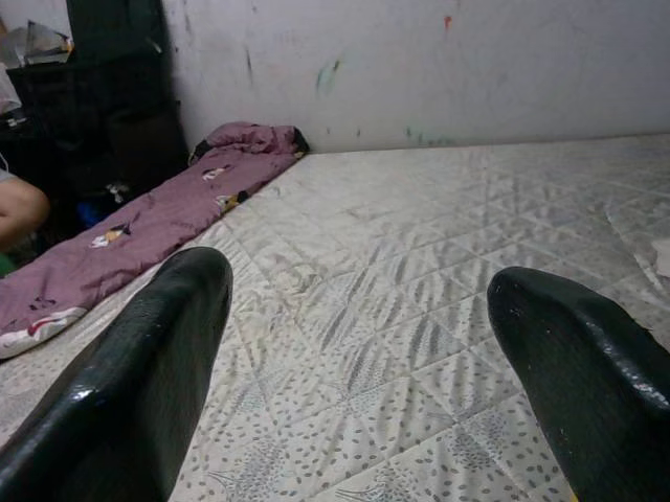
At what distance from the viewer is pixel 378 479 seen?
47.6cm

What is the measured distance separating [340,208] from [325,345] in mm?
556

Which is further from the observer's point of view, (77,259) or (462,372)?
(77,259)

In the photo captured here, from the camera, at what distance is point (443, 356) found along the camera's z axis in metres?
0.626

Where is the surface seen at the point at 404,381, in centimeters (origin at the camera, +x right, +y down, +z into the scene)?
(9.4, 18.4, 59.5)

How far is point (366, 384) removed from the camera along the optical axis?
0.600 m

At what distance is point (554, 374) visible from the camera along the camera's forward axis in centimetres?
7.7

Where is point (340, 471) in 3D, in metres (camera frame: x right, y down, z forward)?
(0.004, 0.257, 0.492)

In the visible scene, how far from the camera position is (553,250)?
2.711 feet

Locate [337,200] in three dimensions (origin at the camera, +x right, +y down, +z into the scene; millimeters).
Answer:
(1, -144, 1228)

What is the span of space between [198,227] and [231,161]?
0.540 metres

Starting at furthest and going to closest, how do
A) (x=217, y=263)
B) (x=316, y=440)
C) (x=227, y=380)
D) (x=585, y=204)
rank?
(x=585, y=204), (x=227, y=380), (x=316, y=440), (x=217, y=263)

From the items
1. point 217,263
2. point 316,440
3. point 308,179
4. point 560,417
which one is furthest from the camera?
point 308,179

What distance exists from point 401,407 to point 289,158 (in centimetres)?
119.2

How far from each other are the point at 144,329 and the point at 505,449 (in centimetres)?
51.9

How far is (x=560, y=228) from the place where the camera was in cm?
89.3

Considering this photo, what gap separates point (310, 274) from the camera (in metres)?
0.886

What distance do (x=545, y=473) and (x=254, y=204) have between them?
41.26 inches

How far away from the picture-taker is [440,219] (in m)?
1.015

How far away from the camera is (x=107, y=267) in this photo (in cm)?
102.6

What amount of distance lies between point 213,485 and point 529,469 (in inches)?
14.19

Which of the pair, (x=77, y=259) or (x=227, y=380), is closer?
(x=227, y=380)
